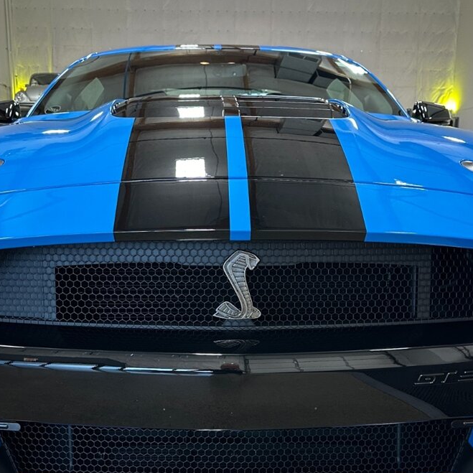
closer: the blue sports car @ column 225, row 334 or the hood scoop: blue sports car
